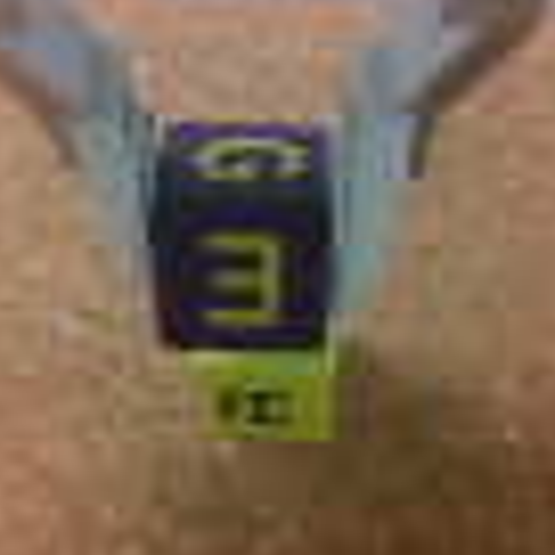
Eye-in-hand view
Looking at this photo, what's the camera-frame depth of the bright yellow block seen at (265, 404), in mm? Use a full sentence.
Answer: The camera is separated from the bright yellow block seen at (265, 404) by 220 millimeters.
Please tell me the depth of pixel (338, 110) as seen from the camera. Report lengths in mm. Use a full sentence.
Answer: Relative to the camera, pixel (338, 110) sits at a depth of 322 millimeters.
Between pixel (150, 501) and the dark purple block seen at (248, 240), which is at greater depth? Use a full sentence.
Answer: Given pixel (150, 501) and the dark purple block seen at (248, 240), the farther one from the lens is pixel (150, 501).
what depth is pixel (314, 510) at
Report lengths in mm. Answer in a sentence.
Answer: The distance between the camera and pixel (314, 510) comes out to 218 millimeters.
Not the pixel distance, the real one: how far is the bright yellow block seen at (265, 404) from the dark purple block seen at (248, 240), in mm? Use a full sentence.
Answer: The distance of the bright yellow block seen at (265, 404) from the dark purple block seen at (248, 240) is about 51 millimeters.
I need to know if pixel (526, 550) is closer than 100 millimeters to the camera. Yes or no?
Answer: no
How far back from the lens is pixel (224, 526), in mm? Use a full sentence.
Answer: From the look of it, pixel (224, 526) is 216 millimeters from the camera.
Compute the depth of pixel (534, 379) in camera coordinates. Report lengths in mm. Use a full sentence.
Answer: From where the picture was taken, pixel (534, 379) is about 242 millimeters away.
